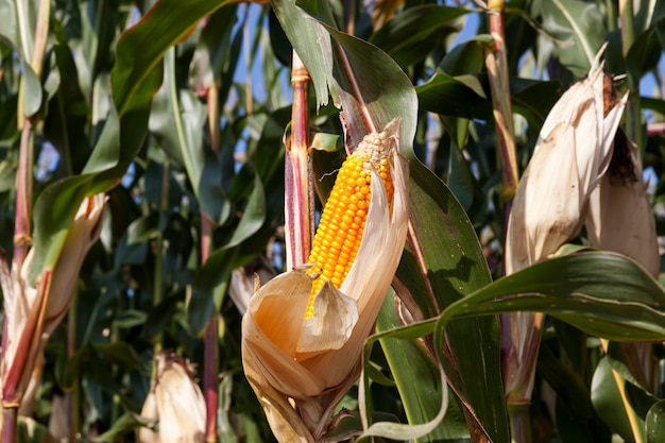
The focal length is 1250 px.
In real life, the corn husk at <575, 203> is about 29.8 cm long.
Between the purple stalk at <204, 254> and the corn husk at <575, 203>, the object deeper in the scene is the purple stalk.
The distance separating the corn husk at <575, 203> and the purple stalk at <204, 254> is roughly 54.8 cm.
